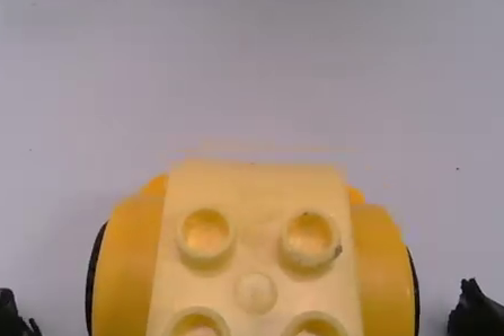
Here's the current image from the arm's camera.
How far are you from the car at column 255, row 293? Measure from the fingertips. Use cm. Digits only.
3.1
